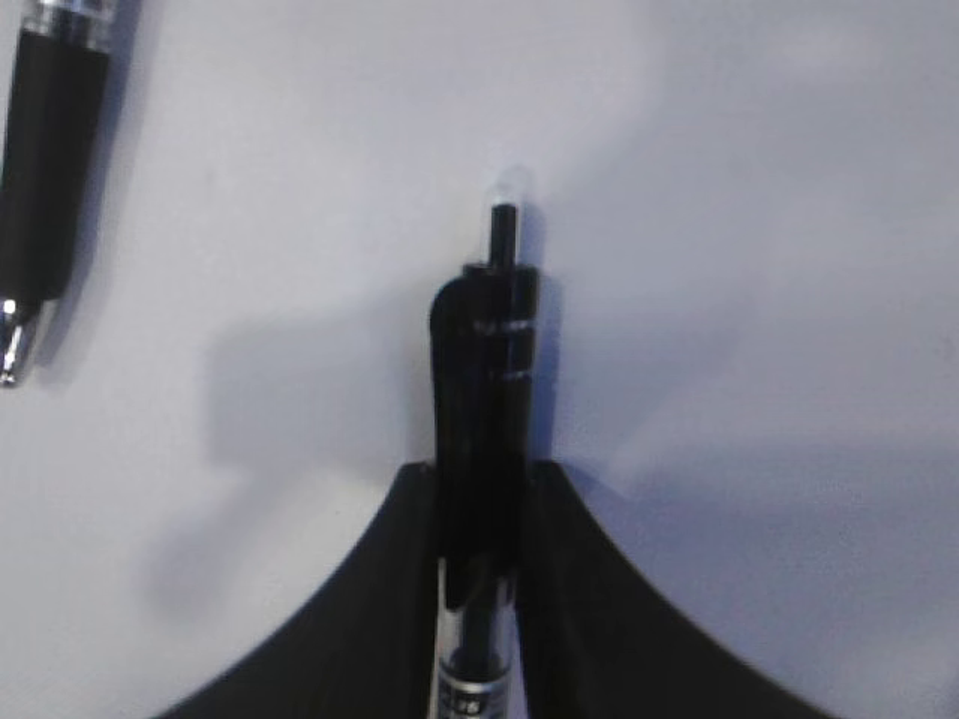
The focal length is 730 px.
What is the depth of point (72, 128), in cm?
10.7
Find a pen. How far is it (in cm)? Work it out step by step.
Location: (484, 313)
Edges: (436, 458), (526, 463)
Size in pixels = √((526 − 436)² + (463 − 458)²) = 90 px
Actual size ≈ 1.4 cm
Distance = focal length × actual size ÷ size in pixels = 730 × 1.4 ÷ 90 = 11.4 cm
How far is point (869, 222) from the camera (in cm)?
10.8
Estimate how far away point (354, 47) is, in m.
0.109
